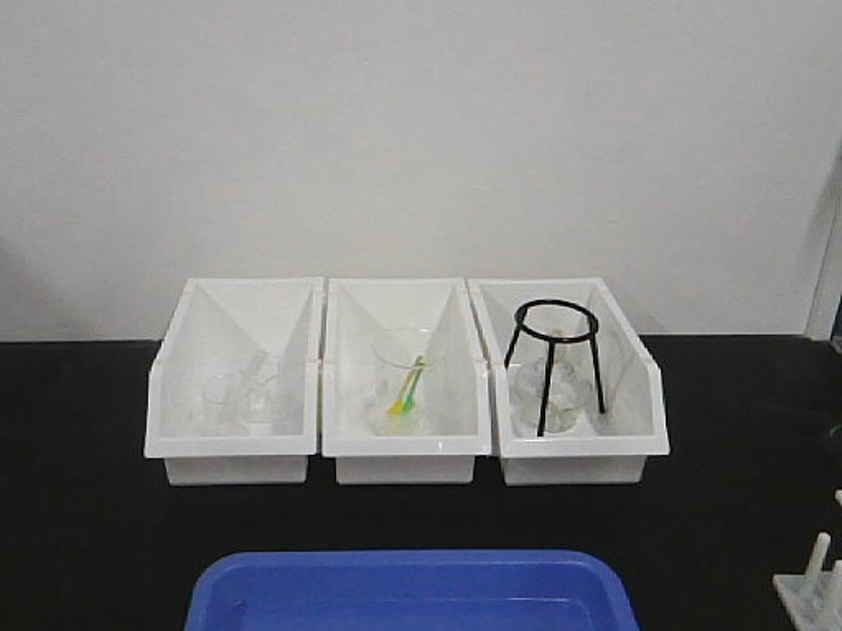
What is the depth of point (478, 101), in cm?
90.0
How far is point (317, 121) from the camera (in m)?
0.90
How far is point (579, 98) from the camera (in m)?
0.90
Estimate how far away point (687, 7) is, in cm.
87.0
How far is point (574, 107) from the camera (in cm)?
90.1
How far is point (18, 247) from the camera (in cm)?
96.7
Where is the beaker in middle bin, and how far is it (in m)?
(401, 369), 0.937 m
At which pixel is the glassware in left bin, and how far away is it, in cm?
(231, 402), 87.6 cm
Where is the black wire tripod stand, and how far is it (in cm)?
(539, 302), 91.5 cm
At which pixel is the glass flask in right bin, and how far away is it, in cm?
(569, 406), 85.0 cm
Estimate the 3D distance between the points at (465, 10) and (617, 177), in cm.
26.1
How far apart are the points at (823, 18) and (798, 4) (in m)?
0.03
